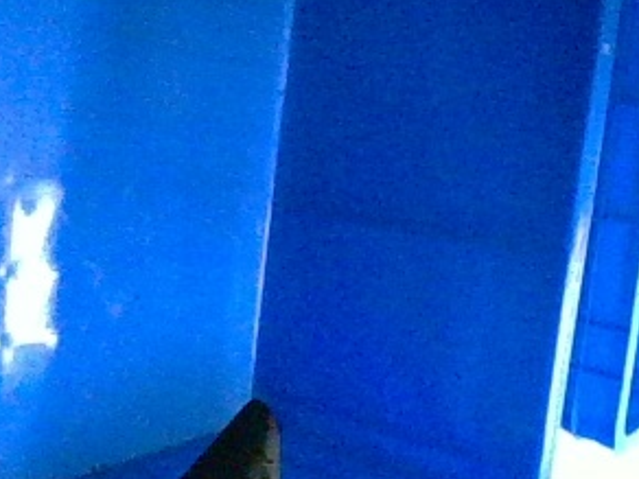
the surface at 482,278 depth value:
36.6 cm
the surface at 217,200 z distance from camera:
39.2 cm
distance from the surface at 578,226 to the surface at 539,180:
2.4 cm
